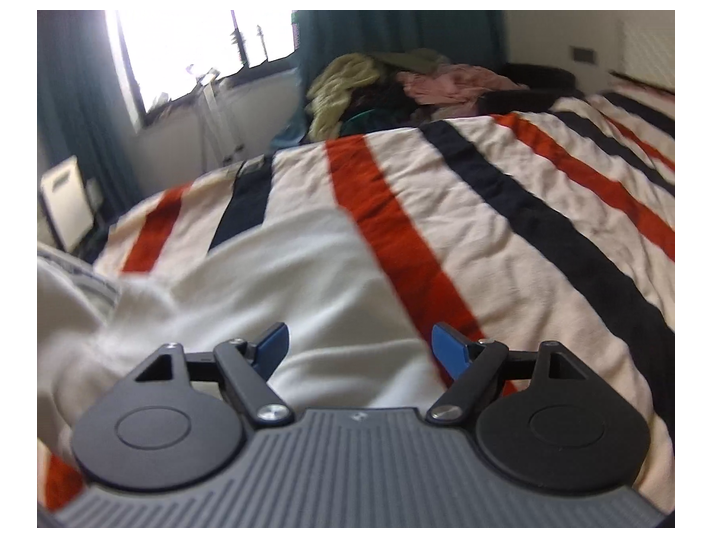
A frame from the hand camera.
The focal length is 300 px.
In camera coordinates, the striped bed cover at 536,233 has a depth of 0.305 meters.
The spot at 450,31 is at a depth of 1.271 meters.
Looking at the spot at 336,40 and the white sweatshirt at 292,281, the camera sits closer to the white sweatshirt at 292,281.
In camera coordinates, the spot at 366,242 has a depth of 0.346 meters.
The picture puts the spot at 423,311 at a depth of 0.245 meters.
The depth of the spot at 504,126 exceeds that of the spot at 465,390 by 0.500 meters.
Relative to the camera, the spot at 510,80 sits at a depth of 1.099 meters.
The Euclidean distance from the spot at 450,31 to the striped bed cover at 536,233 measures 1.622 meters.
